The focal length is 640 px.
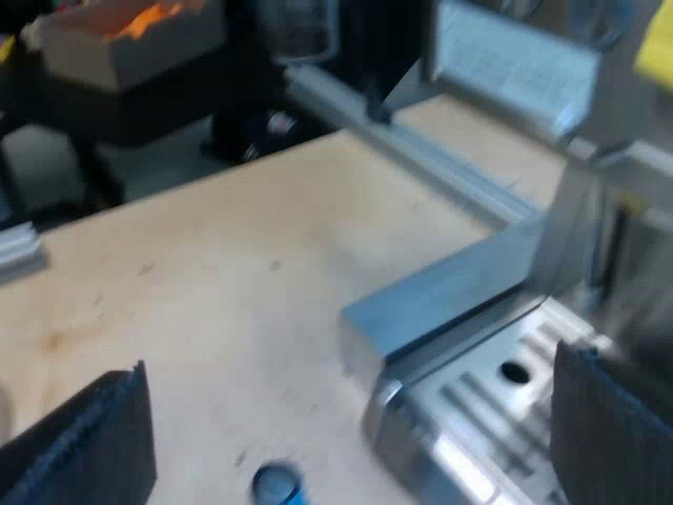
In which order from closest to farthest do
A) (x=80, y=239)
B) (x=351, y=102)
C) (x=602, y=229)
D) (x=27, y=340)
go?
(x=602, y=229) < (x=27, y=340) < (x=80, y=239) < (x=351, y=102)

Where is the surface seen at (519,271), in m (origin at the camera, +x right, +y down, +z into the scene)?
(0.118, 0.006, 0.437)

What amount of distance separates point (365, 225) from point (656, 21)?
41.1 centimetres

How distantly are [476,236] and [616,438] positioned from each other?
18.65 inches

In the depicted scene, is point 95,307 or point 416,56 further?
point 416,56

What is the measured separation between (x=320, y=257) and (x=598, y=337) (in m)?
0.239

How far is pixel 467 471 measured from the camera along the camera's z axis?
1.051ft

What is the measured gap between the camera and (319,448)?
1.304ft

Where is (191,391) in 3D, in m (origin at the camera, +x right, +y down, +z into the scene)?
(-0.104, 0.087, 0.437)

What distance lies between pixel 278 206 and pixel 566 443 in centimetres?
51.4

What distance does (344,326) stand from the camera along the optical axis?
420 mm

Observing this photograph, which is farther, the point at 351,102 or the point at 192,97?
the point at 192,97

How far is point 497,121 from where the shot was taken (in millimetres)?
232

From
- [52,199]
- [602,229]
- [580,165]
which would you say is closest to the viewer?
[580,165]

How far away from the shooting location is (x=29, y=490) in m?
0.067

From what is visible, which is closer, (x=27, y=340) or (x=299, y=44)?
(x=299, y=44)

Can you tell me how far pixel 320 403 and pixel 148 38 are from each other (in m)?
0.758

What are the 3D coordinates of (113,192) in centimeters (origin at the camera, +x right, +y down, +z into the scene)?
(-43.8, -13.5, 121.6)

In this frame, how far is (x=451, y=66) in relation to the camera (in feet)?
0.794

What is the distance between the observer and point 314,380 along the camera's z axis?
1.441 feet

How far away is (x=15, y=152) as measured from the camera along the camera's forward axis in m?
2.145

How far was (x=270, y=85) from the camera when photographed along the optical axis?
988mm

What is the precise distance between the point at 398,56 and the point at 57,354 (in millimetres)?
1040
